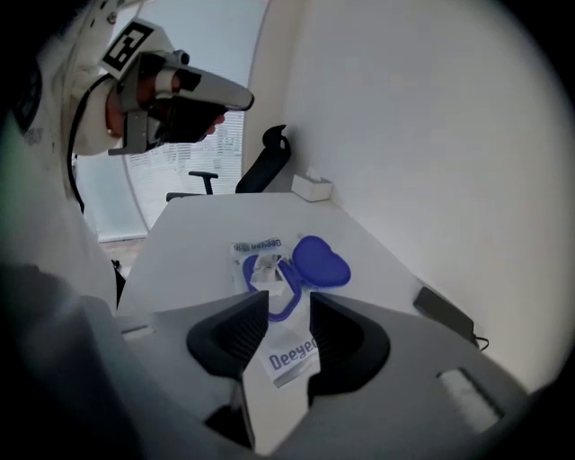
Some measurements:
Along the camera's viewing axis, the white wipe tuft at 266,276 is 18.1 cm out.
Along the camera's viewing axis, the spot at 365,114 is 32.2 cm out.
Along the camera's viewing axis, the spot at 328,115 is 46.9 cm out.
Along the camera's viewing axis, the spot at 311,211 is 44.4 cm out.
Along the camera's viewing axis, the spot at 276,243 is 26.3 cm out.
